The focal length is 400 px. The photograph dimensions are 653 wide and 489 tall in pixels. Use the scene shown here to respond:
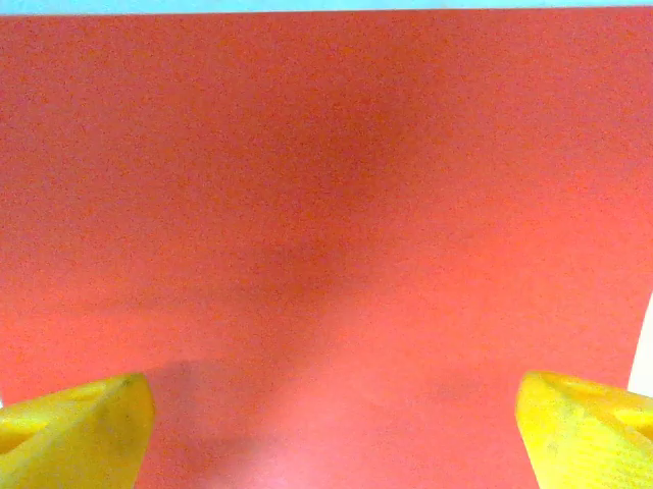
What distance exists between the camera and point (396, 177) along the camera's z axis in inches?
4.16

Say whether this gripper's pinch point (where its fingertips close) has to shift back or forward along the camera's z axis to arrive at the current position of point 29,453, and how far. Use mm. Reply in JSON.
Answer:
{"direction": "back", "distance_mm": 33}

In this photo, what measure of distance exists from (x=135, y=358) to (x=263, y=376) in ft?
0.133

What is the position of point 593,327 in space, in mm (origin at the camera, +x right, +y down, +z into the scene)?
(80, 25, 119)

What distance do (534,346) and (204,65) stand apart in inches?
4.79

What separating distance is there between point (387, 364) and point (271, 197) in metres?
0.062

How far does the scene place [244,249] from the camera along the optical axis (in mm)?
112

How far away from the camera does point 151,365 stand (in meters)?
0.125

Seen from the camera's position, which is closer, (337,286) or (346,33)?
(346,33)

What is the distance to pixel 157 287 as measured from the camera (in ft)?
0.383

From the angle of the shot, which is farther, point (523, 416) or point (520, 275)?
point (520, 275)

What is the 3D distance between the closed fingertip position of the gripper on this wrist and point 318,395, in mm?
37

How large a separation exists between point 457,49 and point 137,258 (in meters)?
0.101

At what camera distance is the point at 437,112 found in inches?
3.95

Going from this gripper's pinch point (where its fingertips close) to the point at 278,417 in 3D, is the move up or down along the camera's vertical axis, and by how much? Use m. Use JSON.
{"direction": "down", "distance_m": 0.022}

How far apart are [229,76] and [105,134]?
0.118 ft

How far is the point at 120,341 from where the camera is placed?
4.82 inches

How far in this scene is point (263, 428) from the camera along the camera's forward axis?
132 millimetres

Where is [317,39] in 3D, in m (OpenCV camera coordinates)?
(-0.002, -0.049, 0.096)

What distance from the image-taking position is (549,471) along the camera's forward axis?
0.270 ft

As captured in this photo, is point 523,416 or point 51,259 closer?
point 523,416

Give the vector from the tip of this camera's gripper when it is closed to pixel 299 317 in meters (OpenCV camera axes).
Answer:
(-0.010, -0.013, 0.026)

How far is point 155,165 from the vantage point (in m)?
0.105

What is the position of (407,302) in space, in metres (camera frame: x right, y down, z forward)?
(0.023, 0.017, 0.117)
